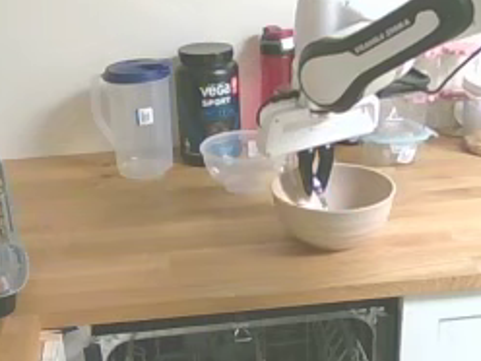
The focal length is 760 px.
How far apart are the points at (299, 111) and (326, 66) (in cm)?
17.9
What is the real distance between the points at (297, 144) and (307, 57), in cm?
20.9
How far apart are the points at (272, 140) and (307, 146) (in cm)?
6.7
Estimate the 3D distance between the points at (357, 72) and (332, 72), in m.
0.033
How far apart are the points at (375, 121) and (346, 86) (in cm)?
26.1
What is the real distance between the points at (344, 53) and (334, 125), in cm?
24.2
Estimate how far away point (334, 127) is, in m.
1.178
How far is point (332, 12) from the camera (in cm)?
104.1
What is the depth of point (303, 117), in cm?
114.4
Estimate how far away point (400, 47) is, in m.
0.897
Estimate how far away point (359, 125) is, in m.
1.196
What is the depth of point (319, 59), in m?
0.968
